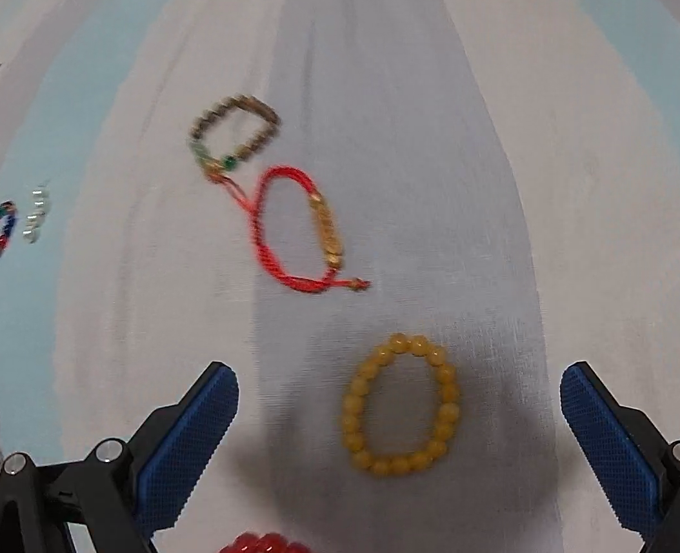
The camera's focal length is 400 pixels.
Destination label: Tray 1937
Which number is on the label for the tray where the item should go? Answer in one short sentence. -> The tray's label number is 1937.
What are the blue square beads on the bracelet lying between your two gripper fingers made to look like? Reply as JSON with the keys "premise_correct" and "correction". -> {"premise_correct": false, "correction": "The beads on the bracelet between the gripper fingers are round and yellow, not blue and square."}
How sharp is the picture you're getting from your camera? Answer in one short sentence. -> The picture is somewhat soft and grainy, without crisp fine detail.
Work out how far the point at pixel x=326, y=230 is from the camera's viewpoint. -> 0.212 meters
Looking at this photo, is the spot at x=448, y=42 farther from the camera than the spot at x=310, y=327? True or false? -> true
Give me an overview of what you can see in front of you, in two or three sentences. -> Several pieces of beaded or braided jewellery are spread out on a striped cloth in pale blue, grey and cream. Some of them are cut off by the left and bottom edges of the view. My two gripper fingers, black with blue textured pads, reach in from the lower corners.
